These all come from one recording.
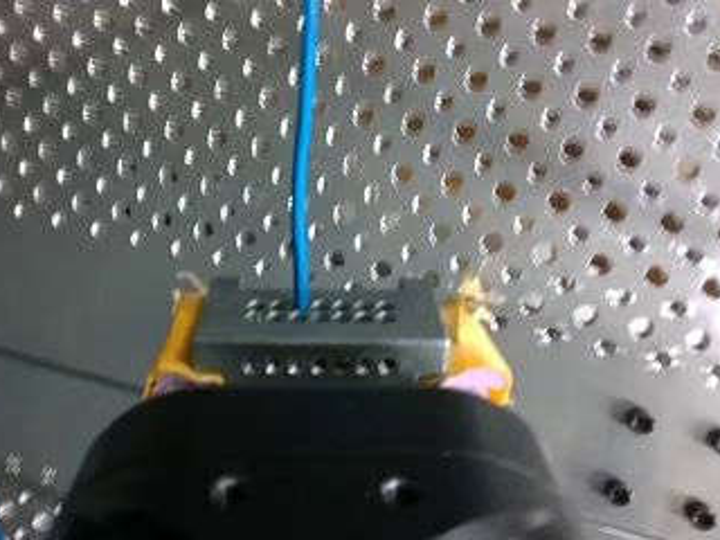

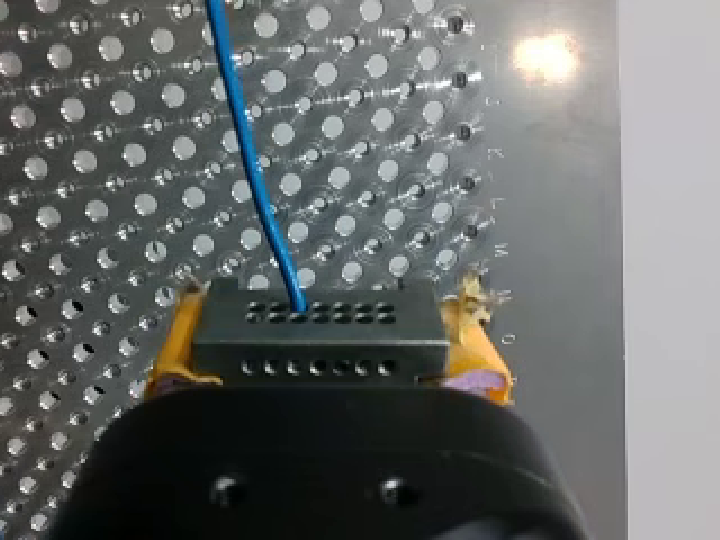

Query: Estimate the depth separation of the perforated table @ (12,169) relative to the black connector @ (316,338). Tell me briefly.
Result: By about 151 mm.
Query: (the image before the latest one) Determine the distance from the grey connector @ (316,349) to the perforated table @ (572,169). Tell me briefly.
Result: Looks like 179 mm.
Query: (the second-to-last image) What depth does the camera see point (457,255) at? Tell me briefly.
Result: About 271 mm from the camera.
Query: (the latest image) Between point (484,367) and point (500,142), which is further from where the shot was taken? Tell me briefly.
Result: Probably point (500,142).
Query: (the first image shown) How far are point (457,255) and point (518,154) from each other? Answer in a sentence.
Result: I get 45 mm.
